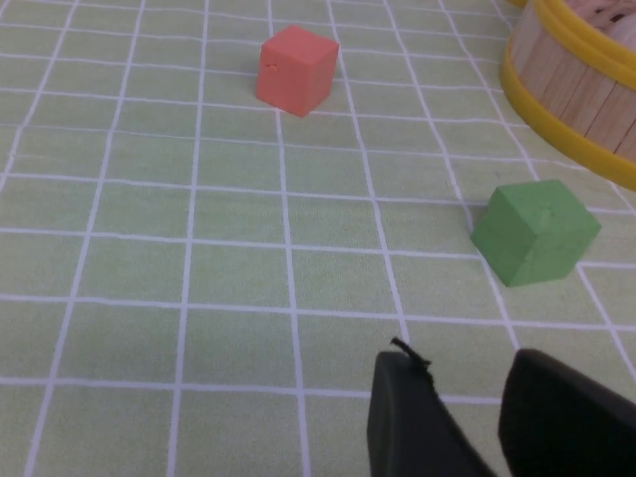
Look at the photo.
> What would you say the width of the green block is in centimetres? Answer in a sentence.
The estimated width of the green block is 5.0 cm.
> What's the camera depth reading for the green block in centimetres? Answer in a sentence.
The green block has a depth from the camera of 26.1 cm.
